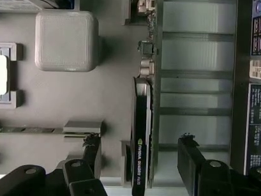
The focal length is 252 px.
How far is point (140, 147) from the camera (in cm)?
19.1
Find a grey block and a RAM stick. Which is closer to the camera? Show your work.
Grey block: pixel (66, 40), depth ~ 11.7 cm
RAM stick: pixel (6, 130), depth ~ 24.1 cm
Depths: 11.7 < 24.1
Closer to the camera: grey block
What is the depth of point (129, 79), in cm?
26.0
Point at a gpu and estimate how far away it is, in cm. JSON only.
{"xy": [143, 130], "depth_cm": 18.9}
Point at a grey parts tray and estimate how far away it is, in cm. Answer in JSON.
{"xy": [106, 85], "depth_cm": 26.0}
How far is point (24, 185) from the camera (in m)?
0.090
